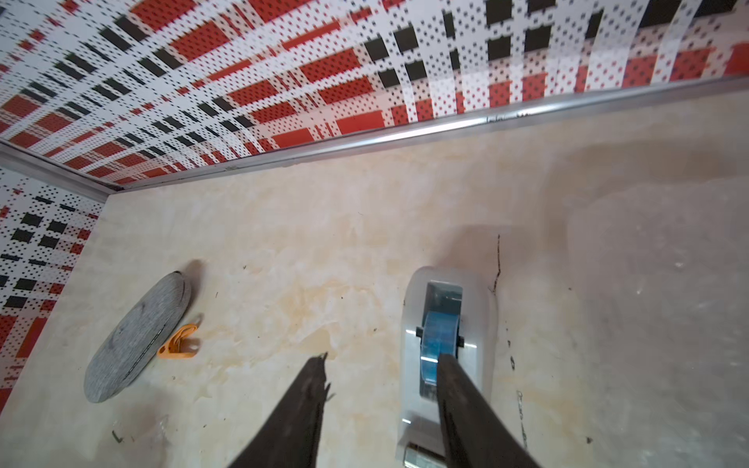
Operator: How far must you still advance to be level with the tape dispenser at pixel (480, 324)? Answer in inches. A rough figure will do.
Robot: 2
Operator: Does the tape dispenser at pixel (480, 324) lie on the left-hand or right-hand side of the gripper?
Robot: right
